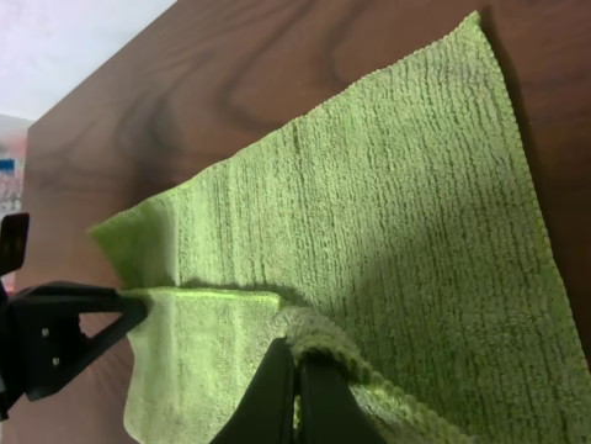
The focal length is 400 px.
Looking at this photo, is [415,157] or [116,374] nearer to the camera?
[415,157]

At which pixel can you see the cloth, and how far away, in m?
(395, 222), 0.163 m

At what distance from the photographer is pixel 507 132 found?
0.439 feet

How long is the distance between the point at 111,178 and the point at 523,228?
0.394m

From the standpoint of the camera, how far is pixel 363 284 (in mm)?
170

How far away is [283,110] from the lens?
221mm

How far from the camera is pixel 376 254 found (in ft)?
0.553

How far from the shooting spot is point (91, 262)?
0.442 metres

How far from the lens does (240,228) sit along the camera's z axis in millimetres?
237

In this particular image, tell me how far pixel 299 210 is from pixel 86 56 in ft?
1.574

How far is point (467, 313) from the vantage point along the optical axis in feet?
0.454

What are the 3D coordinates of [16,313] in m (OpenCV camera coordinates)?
(-0.180, 0.059, 0.254)

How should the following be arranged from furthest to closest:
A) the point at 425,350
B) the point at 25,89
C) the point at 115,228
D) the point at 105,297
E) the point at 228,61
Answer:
the point at 25,89 → the point at 115,228 → the point at 105,297 → the point at 228,61 → the point at 425,350

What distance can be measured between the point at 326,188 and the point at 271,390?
0.134 meters

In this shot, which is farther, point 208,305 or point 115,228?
point 115,228

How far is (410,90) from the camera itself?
0.527 ft

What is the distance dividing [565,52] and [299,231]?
0.418ft

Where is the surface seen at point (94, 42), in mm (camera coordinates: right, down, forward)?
(-247, -220, 484)
